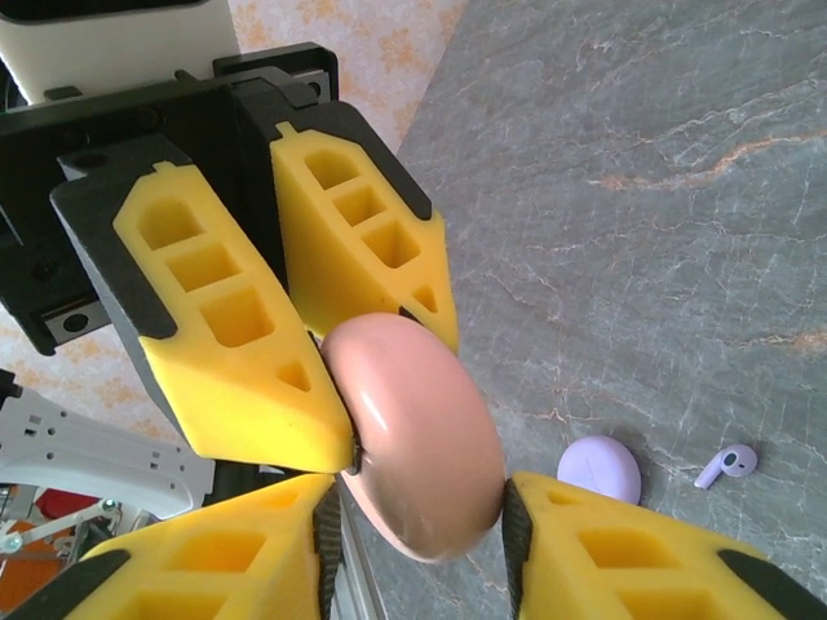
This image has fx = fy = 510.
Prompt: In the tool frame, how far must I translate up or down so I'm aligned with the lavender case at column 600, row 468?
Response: down: 12.7 cm

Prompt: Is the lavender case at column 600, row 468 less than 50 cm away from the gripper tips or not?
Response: yep

